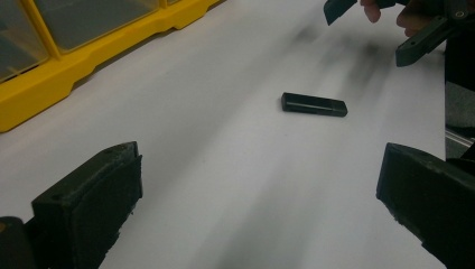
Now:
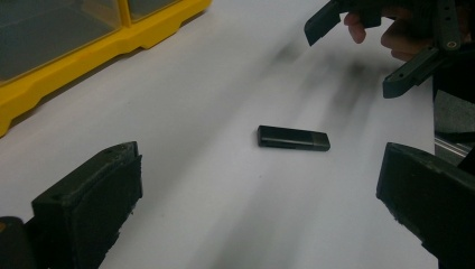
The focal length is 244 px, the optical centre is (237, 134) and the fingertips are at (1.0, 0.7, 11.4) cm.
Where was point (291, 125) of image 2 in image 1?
[312, 93]
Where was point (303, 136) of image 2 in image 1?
[323, 102]
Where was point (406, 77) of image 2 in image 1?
[417, 45]
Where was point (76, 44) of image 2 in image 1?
[123, 20]
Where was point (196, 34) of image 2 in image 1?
[221, 17]
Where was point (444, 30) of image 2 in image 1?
[453, 1]
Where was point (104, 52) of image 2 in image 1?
[145, 29]
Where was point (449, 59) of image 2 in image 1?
[458, 28]
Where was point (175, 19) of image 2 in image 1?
[203, 3]
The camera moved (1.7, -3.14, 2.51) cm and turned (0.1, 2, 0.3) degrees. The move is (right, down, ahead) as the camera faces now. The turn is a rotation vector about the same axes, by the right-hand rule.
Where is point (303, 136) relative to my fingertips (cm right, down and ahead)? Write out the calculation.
Match in image 1: (323, 102)
Lens distortion: small
Without the rotation = (323, 102) rotated by (-0.1, -2, -0.3) degrees = (313, 102)
Parallax in y = 102 - 136 = -34 px
Pixels from centre = 102 - 134 = -32 px
Depth = (focal length · move down - pixels from centre · move ahead) / parallax = (244 · (-3.14) - (-32) · 2.51) / (-34) = (-766.16 - (-80.32)) / (-34) = -685.84 / (-34) = 20.2 cm
Right of the camera = (x - centre x) · depth / focal length = (303 - 237) · 20.2 / 244 = 5.5 cm
Down from the camera = (y - centre y) · depth / focal length = (136 - 134) · 20.2 / 244 = 0.2 cm
From the fingertips = (right, down, depth) - fingertips = (5.5, 0.2, 20.2) - (1.0, 0.7, 11.4) = (4.5, -0.5, 8.8) cm
Between the fingers? no
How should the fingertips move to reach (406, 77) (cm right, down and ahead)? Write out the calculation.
Match in image 1: (417, 45)
Lens distortion: small
Without the rotation = (417, 45) rotated by (-0.1, -2, -0.3) degrees = (404, 47)
Parallax in y = 47 - 77 = -30 px
Pixels from centre = 47 - 134 = -87 px
Depth = (focal length · move down - pixels from centre · move ahead) / parallax = (244 · (-3.14) - (-87) · 2.51) / (-30) = (-766.16 - (-218.37)) / (-30) = -547.79 / (-30) = 18.3 cm
Right of the camera = (x - centre x) · depth / focal length = (406 - 237) · 18.3 / 244 = 12.7 cm
Down from the camera = (y - centre y) · depth / focal length = (77 - 134) · 18.3 / 244 = -4.3 cm
From the fingertips = (right, down, depth) - fingertips = (12.7, -4.3, 18.3) - (1.0, 0.7, 11.4) = (11.7, -5.0, 6.9) cm
Between the fingers? no
